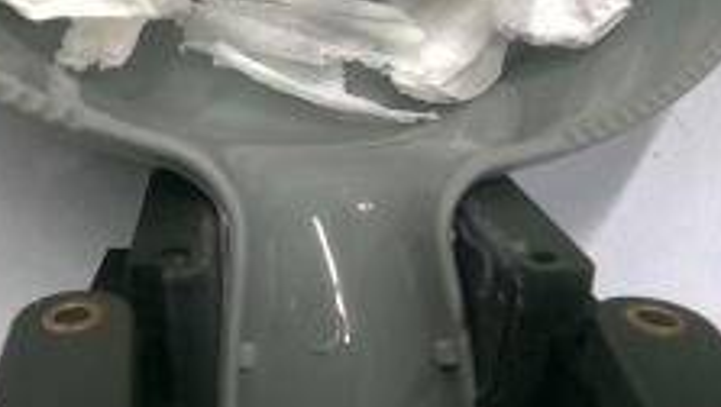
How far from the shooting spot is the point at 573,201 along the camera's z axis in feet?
0.449

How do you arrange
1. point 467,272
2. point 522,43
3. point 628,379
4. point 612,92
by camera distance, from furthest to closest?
point 522,43
point 612,92
point 467,272
point 628,379

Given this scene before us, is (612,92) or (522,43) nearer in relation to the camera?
(612,92)

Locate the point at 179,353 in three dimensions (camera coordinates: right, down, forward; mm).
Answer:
(-21, 18, 79)

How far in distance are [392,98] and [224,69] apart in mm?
30

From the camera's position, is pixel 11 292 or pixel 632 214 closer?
pixel 11 292

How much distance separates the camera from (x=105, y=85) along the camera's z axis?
0.116 meters

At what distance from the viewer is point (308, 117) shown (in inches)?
4.88

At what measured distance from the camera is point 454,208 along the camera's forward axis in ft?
0.324

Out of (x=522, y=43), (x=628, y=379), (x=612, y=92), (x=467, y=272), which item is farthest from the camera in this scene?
(x=522, y=43)

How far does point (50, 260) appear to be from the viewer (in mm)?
107

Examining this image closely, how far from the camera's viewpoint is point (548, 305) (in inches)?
3.20

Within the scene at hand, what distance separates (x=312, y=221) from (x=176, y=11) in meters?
0.044

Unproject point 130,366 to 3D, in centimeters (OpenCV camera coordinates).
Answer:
(-2.3, 1.6, 6.7)

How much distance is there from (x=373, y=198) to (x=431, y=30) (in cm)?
4.1

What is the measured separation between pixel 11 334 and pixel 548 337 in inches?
2.35

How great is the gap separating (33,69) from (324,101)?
0.048 meters

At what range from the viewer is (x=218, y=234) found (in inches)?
3.58

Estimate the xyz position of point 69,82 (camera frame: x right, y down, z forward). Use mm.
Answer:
(-46, -19, 109)

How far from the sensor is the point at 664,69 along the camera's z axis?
116 mm

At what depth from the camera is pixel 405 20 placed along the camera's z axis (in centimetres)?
12.8

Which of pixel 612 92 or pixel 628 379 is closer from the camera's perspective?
pixel 628 379
